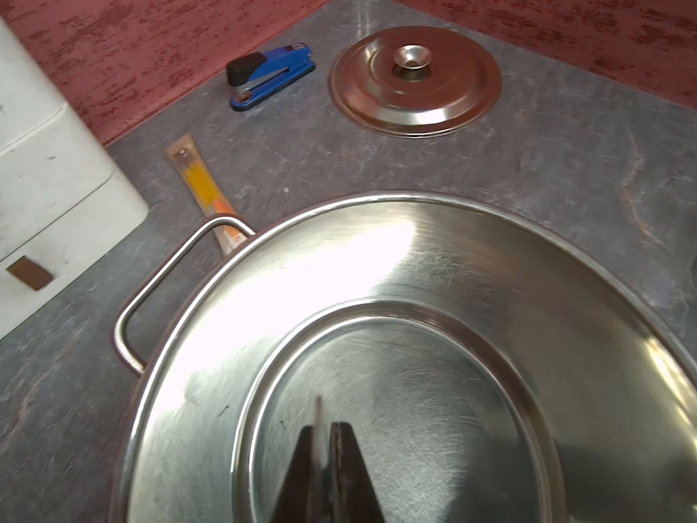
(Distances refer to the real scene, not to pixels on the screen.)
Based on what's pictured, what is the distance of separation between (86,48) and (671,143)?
0.783 meters

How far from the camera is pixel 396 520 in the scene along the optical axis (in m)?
0.268

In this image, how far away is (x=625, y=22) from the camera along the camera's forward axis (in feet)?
1.716

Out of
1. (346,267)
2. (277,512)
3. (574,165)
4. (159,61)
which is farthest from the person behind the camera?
(159,61)

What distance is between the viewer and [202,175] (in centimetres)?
43.6

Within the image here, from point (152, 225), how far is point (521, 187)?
0.465 metres

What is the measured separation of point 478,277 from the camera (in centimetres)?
25.5

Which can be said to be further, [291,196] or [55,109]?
[291,196]

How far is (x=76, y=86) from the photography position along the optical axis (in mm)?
448

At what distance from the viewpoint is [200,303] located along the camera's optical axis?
188mm

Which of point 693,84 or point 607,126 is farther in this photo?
point 693,84

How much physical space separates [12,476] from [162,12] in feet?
1.868

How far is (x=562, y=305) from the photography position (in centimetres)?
21.4

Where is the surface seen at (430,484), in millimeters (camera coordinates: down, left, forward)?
(165, -64, 280)

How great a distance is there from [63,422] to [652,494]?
17.49 inches

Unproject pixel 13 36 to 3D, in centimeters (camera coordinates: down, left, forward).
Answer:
(-17.1, 27.2, 24.9)

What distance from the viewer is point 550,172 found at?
437 millimetres
